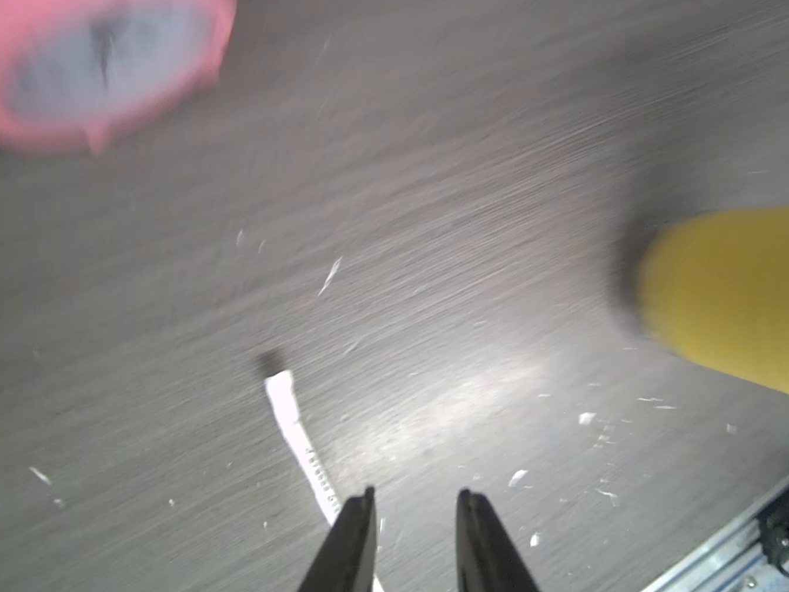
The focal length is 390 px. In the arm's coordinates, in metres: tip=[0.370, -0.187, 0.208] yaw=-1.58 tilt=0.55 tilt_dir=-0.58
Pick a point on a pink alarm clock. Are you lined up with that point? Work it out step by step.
Pink alarm clock: at (64, 46)
Spot straight below the gripper: (328, 374)
Offset right in the picture ≈ -0.101 m
Offset up in the picture ≈ 0.131 m
Picture right, in the arm's axes = (cos(yaw), sin(yaw)) = (cos(-1.58), sin(-1.58)) = (-0.009, -1.000)
Picture up, in the arm's axes = (-sin(yaw), cos(yaw)) = (1.000, -0.009)
Move = offset right × picture right + offset up × picture up = -0.101 × (-0.009, -1.000) + 0.131 × (1.000, -0.009) = (0.132, 0.100) m
New position = tip + move = (0.370, -0.187) + (0.132, 0.100) = (0.502, -0.087) m
Distance to move = √(0.132² + 0.100²) = 0.166 m
Lined up (within 0.02 m)? 0.166 ≥ 0.02, so no
